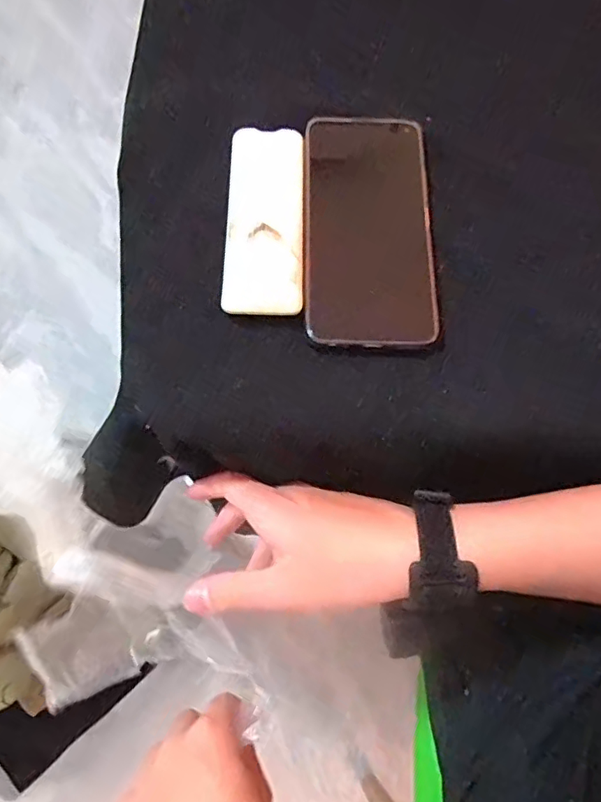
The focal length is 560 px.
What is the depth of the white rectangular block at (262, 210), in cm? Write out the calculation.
Edges: (263, 130), (261, 316)
Real size ≈ 11.1 cm
Apparent size = √((263 − 261)² + (316 − 130)²) = 186 px
Depth = focal length × real size / apparent size = 560 × 11.1 / 186 = 33.4 cm
